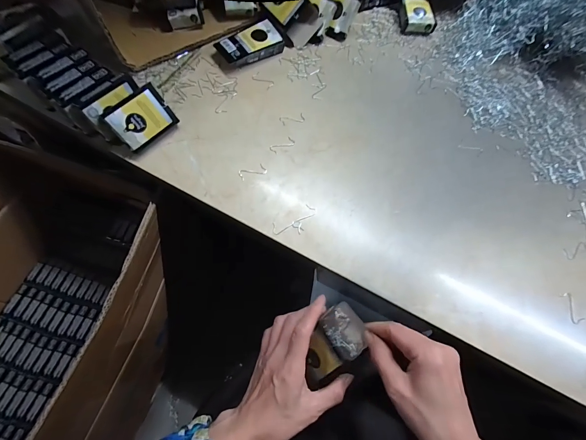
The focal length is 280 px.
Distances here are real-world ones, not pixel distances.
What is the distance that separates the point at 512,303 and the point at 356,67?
39.9 centimetres

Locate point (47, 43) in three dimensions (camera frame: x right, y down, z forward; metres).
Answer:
(-0.306, -0.220, 0.354)

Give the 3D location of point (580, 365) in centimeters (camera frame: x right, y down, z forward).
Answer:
(31.2, 15.8, 30.8)

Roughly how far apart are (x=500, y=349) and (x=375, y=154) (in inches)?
10.68

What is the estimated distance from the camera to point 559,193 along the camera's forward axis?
0.394 meters

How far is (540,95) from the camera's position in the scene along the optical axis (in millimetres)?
463

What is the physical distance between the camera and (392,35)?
49.5cm

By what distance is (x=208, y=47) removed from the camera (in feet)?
1.468

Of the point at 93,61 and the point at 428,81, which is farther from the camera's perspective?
the point at 428,81

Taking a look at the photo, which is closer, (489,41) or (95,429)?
(95,429)

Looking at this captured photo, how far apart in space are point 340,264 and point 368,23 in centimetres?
44.1

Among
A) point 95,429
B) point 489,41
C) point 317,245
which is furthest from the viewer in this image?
point 489,41

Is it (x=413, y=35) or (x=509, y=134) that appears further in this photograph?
(x=413, y=35)

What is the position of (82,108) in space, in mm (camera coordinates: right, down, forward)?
(-241, -127, 324)

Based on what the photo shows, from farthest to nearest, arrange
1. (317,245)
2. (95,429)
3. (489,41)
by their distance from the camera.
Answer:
(489,41)
(95,429)
(317,245)

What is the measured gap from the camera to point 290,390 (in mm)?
273

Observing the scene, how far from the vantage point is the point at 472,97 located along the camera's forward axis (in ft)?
1.472

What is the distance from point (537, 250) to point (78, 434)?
0.653 meters

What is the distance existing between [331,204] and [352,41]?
30.9 centimetres

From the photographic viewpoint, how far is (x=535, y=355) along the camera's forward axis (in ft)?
1.014

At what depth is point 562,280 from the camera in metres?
0.347

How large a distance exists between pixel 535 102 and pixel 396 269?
381mm

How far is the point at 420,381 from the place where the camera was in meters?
0.241
